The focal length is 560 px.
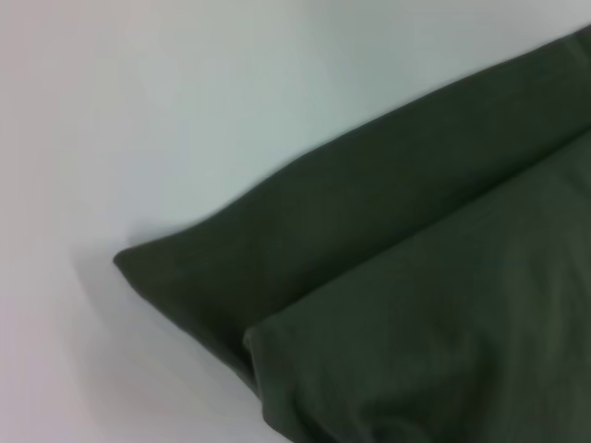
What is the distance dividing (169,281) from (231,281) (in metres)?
0.025

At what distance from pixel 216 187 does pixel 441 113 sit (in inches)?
4.54

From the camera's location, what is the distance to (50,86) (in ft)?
0.821

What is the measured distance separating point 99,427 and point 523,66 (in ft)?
0.841

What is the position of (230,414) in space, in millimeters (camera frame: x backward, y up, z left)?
(-221, -74, 23)

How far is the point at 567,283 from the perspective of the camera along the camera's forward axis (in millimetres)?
260

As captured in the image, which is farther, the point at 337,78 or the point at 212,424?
the point at 337,78

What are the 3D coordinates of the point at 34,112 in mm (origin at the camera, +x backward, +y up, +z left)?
(-246, 49, 110)

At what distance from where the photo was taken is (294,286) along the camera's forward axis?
238 mm

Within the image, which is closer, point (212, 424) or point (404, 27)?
point (212, 424)

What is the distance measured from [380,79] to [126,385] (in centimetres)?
17.9

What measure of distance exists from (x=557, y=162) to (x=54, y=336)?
9.35 inches

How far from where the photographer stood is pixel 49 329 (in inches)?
8.68

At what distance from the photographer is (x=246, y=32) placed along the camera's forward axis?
0.271 m

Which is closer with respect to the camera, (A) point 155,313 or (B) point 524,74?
(A) point 155,313

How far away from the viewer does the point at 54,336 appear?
22.0 centimetres

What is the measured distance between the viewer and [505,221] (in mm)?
261

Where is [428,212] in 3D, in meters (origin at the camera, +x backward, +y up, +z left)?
(-0.258, 0.006, -0.064)

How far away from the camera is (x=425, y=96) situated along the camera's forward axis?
0.274m

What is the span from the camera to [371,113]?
268mm

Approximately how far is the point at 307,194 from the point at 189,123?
0.204 feet
